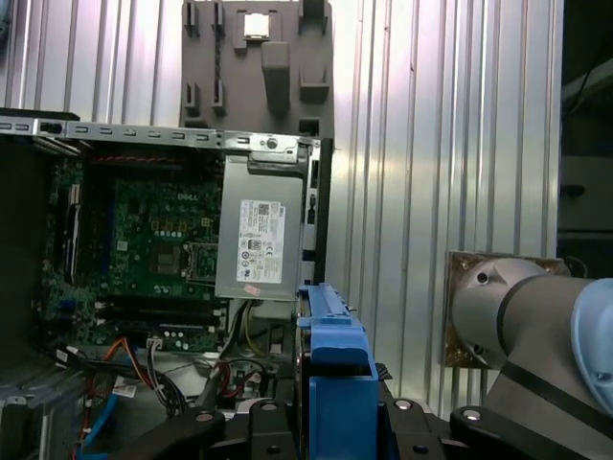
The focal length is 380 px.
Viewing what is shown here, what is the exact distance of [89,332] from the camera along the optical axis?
48.9 centimetres

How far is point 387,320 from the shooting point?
527 millimetres

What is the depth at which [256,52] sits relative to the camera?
52.1 cm

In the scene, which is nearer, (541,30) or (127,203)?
(127,203)

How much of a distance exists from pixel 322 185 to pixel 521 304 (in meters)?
0.251

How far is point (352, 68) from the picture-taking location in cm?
53.6

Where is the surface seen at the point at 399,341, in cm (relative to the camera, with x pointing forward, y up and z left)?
(52.7, -14.7, -13.2)

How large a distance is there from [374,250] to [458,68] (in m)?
0.290

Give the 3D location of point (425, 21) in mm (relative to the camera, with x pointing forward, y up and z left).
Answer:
(543, 309, -174)

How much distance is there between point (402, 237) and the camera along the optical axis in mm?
530

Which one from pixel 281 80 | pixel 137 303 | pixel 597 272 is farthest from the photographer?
pixel 597 272

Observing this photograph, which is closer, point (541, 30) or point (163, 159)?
point (163, 159)

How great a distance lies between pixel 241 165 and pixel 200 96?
0.688 feet

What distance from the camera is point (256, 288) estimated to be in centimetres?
36.1

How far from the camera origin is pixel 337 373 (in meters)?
0.116

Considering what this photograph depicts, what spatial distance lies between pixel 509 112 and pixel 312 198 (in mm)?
372

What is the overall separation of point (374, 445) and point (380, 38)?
556 millimetres

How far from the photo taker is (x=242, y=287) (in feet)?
1.184

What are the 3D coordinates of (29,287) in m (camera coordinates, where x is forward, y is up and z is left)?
(0.464, -0.063, 0.341)

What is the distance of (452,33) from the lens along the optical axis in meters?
0.543

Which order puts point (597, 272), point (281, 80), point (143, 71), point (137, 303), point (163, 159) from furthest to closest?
point (597, 272) → point (143, 71) → point (137, 303) → point (281, 80) → point (163, 159)

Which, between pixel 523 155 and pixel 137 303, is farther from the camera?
pixel 523 155

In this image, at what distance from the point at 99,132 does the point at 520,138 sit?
539mm
